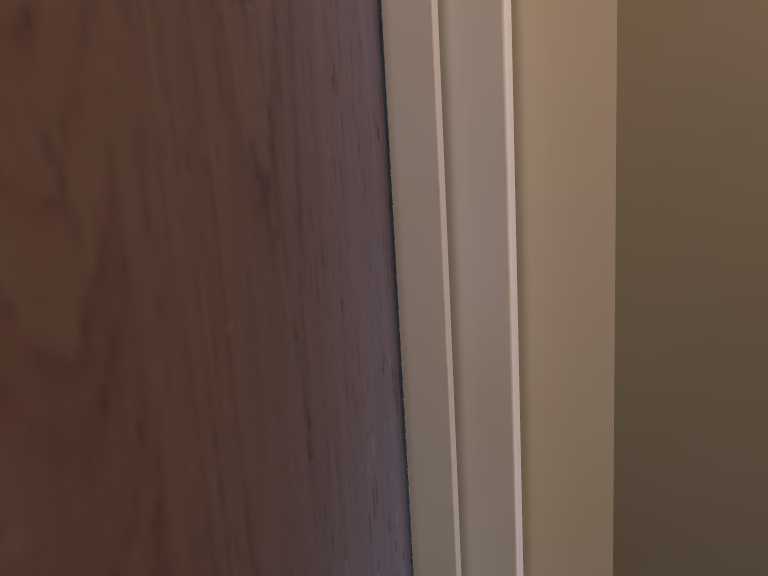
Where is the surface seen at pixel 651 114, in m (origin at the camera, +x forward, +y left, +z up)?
(0.544, -0.272, 0.176)

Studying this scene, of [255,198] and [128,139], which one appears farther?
[255,198]

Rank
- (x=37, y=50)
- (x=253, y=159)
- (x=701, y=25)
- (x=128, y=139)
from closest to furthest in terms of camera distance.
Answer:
(x=37, y=50)
(x=128, y=139)
(x=253, y=159)
(x=701, y=25)

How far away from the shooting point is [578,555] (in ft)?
1.109

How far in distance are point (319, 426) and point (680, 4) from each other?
1.789 feet

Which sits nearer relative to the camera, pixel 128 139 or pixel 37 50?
pixel 37 50

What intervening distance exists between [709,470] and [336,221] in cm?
55.5

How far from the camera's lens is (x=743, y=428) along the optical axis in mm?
562

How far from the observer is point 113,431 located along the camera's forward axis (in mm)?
127

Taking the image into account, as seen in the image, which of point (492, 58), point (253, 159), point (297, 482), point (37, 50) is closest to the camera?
point (37, 50)

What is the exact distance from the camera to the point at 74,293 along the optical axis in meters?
0.118

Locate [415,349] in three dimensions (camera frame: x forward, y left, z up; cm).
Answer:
(30.8, -1.8, -3.5)

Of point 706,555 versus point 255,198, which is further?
point 706,555

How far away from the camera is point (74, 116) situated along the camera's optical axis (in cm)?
11.8

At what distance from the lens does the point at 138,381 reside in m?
0.134

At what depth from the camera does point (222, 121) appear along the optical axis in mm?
165

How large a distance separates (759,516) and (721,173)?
14.36 inches

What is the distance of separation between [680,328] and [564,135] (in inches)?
14.36

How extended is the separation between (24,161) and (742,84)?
604 mm

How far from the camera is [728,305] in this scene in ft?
1.797

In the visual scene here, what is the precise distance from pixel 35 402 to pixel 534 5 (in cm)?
30.0

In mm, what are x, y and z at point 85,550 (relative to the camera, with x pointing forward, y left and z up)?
(120, 67, -59)

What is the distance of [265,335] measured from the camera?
187mm
